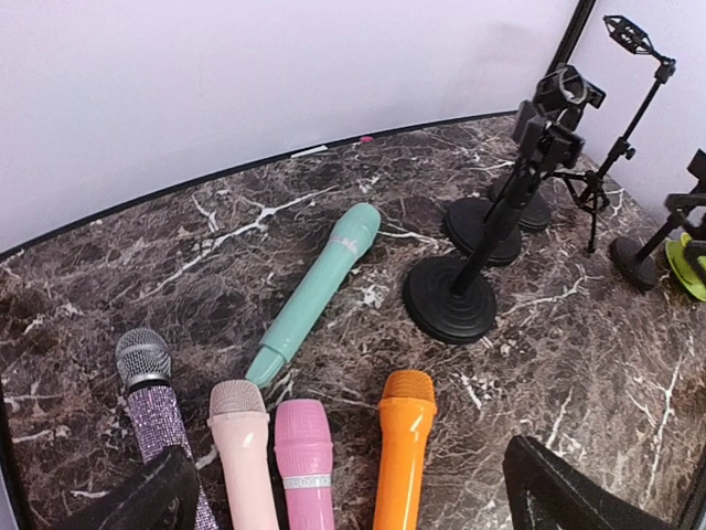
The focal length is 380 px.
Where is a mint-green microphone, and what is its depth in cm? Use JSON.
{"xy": [354, 232], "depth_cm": 39.3}
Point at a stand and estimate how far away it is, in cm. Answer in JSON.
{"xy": [449, 300], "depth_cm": 38.5}
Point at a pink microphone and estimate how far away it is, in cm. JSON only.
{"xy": [302, 435], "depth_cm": 25.8}
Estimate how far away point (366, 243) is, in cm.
40.3
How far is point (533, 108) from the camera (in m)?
0.26
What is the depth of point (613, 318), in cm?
43.9
